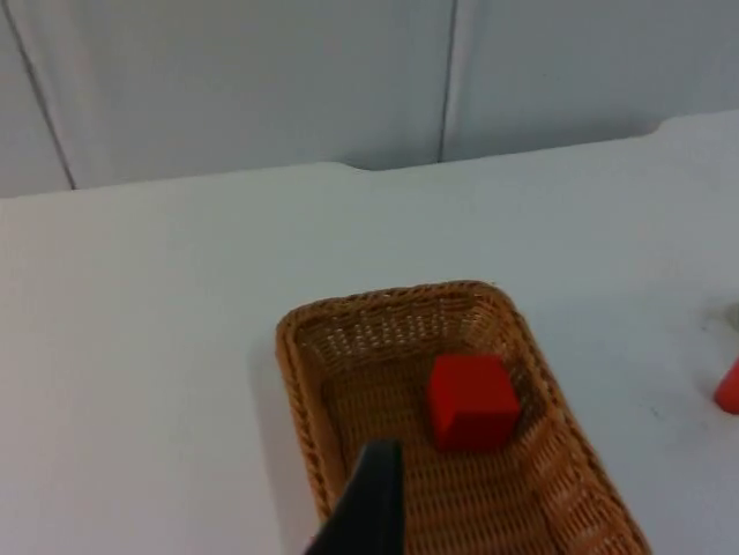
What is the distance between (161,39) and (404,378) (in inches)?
15.00

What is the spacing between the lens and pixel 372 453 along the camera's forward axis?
13.6 cm

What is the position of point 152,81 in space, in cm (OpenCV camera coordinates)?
(-21.1, -20.0, 68.1)

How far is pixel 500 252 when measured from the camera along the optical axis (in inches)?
27.73

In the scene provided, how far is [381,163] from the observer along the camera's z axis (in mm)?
819

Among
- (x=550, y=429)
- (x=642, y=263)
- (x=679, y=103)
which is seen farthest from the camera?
(x=679, y=103)

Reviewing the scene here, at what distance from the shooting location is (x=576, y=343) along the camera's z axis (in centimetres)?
62.4

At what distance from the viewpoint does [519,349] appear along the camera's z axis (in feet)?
1.78

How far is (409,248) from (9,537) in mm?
415

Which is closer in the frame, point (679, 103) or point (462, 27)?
point (462, 27)

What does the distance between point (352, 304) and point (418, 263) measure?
5.90 inches

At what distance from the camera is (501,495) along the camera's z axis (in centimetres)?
50.3

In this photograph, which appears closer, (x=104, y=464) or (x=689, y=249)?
(x=104, y=464)

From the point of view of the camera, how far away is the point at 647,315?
0.65m

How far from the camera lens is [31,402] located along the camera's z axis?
1.835ft

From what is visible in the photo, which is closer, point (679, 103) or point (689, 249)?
point (689, 249)

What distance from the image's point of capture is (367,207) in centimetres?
74.8

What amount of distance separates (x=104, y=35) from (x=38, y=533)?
0.42m

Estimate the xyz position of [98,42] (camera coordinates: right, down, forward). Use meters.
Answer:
(-0.248, -0.223, 0.642)

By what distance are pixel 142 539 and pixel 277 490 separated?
95 millimetres

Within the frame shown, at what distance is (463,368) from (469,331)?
0.08 metres

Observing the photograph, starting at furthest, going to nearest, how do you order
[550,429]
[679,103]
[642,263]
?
1. [679,103]
2. [642,263]
3. [550,429]

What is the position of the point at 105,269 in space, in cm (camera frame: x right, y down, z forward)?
(-25.2, -1.9, 66.8)
